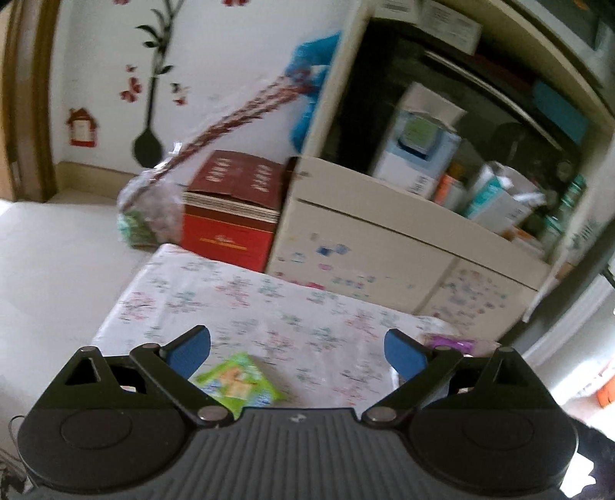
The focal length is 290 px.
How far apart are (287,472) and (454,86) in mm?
461

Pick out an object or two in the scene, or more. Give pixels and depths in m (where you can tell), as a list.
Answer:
- purple packet (452, 342)
- flowered tablecloth (269, 308): 0.394 m
- cream cabinet (384, 254): 0.397 m

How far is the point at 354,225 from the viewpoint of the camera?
1.223 feet

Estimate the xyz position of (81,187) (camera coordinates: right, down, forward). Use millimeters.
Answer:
(-859, -302, 856)

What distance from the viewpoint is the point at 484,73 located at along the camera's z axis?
0.877 ft

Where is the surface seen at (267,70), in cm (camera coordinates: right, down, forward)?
(-8.4, -50.8, 62.8)

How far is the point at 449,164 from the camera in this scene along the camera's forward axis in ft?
1.158

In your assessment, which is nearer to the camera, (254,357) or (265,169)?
(254,357)

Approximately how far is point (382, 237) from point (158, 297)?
1.035 feet

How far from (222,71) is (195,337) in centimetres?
77.7

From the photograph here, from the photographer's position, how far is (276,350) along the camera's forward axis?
34.6 cm

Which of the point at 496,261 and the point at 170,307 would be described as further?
the point at 496,261

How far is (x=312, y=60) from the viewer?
0.581m

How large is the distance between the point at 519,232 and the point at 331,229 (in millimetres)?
333

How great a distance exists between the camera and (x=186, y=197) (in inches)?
21.58

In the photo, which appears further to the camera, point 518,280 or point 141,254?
point 141,254

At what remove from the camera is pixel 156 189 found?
70.8cm

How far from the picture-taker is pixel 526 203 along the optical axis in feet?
0.978
